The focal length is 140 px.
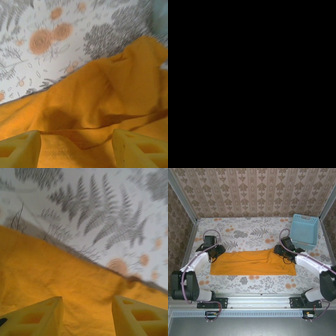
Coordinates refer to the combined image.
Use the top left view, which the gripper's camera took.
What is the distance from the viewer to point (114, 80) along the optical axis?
0.526 feet

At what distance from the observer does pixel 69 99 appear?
17.4 centimetres

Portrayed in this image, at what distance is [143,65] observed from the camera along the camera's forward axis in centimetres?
14.8

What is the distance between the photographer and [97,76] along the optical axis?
172mm

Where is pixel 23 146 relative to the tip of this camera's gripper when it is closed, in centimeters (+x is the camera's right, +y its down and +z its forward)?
(-2.6, -0.4, -2.6)

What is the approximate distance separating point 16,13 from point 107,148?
0.28 metres

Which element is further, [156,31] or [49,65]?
[49,65]

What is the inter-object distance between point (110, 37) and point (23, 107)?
0.16 metres

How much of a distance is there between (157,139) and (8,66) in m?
0.25

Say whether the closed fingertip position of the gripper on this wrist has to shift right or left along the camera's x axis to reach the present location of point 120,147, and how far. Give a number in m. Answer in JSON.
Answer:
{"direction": "right", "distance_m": 0.026}

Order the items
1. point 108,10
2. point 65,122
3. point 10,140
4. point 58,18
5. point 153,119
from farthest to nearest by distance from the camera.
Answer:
point 58,18
point 108,10
point 65,122
point 153,119
point 10,140

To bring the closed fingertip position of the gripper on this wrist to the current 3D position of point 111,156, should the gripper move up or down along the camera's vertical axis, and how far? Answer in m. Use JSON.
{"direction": "down", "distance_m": 0.039}

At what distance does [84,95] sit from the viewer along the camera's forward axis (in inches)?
6.73

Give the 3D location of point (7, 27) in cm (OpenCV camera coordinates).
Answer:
(-15.0, -11.0, 25.5)

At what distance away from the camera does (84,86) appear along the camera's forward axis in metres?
0.17

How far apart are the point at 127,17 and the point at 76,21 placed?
7.7cm

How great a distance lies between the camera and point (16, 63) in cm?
23.4

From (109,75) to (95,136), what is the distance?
72 mm

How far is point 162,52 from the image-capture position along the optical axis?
0.16 meters

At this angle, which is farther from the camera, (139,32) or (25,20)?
(25,20)

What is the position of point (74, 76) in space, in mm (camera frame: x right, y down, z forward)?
(-13, -10, 180)

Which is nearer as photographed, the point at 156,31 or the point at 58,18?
the point at 156,31

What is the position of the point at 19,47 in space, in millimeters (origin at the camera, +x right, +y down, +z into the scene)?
(-117, -65, 238)

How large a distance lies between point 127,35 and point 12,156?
0.19m

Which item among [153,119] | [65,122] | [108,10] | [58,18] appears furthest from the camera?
[58,18]

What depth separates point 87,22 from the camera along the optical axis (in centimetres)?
21.2

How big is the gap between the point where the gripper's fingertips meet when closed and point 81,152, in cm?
5.7
